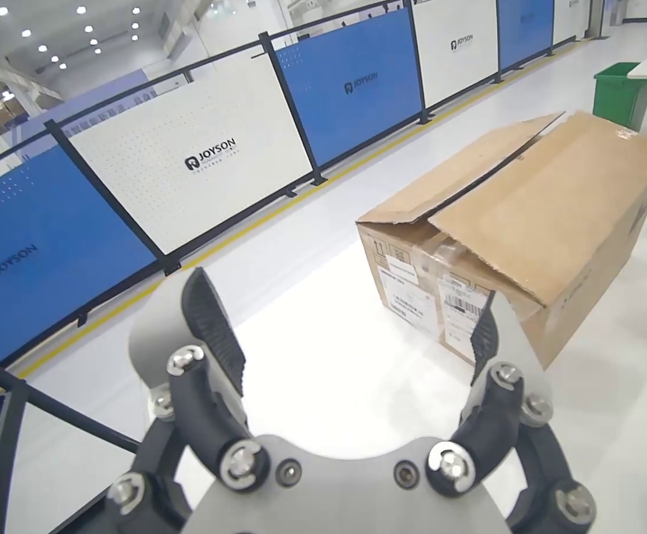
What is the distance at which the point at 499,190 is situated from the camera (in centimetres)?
25.8

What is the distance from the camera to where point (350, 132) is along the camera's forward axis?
2642 millimetres

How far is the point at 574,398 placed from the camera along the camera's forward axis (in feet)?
0.856

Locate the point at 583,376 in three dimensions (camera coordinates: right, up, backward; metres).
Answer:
(0.290, -0.122, -0.272)

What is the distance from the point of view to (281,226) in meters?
2.220

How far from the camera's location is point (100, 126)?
1.784m

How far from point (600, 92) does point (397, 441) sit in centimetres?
218.8

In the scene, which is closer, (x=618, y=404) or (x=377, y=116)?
(x=618, y=404)

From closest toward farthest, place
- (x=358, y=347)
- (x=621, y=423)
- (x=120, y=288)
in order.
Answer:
1. (x=621, y=423)
2. (x=358, y=347)
3. (x=120, y=288)

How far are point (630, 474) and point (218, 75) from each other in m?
2.548

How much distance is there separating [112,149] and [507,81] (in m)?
4.106

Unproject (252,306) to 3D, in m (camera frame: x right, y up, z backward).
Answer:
(-0.394, -0.224, -1.590)

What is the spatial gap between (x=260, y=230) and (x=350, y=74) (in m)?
1.559

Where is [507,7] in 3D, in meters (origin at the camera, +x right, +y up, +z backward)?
(2.083, 2.997, -2.869)

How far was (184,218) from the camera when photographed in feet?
7.284

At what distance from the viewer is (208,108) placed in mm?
2030

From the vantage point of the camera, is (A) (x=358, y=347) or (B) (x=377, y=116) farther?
(B) (x=377, y=116)

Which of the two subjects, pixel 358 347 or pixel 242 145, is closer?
pixel 358 347

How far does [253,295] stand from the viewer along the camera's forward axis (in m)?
1.668

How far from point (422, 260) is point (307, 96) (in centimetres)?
248.4

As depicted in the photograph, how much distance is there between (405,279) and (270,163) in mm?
2298

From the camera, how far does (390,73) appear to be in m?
2.577

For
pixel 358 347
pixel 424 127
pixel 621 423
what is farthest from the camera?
pixel 424 127
